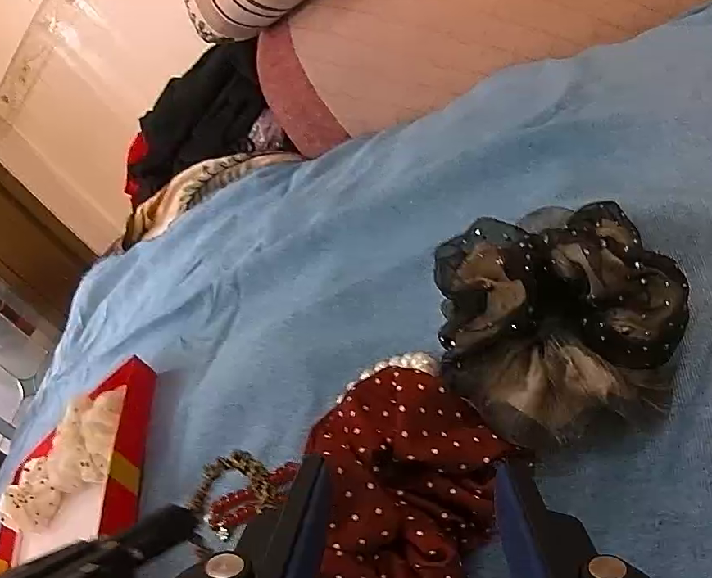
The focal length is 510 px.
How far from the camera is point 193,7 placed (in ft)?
1.706

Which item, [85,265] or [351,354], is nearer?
[351,354]

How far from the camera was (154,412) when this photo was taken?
16.08 inches

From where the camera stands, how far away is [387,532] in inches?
5.57

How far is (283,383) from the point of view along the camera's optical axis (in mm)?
306

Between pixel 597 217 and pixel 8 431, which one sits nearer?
pixel 597 217

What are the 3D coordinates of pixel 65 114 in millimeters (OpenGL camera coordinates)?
(-724, 445, -1048)

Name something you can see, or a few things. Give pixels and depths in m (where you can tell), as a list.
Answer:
- leopard scrunchie [238, 471]
- red dotted scrunchie [410, 503]: 0.151 m
- cream scrunchie [65, 454]: 0.380 m
- red box [132, 430]: 0.375 m
- dark scrunchie [562, 308]: 0.163 m

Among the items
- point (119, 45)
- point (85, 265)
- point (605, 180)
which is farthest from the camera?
point (85, 265)

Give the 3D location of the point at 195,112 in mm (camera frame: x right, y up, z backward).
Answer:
(-266, 291, -762)

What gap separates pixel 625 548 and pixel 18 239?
4.592ft

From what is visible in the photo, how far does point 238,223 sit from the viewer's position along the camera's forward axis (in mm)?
588

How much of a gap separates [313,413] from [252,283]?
18.1 cm

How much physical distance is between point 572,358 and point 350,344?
15.4 centimetres

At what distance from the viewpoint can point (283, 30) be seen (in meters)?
0.558

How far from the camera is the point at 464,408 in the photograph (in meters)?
0.166

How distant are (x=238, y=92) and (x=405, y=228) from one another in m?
0.501

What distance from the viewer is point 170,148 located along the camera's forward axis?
807 mm
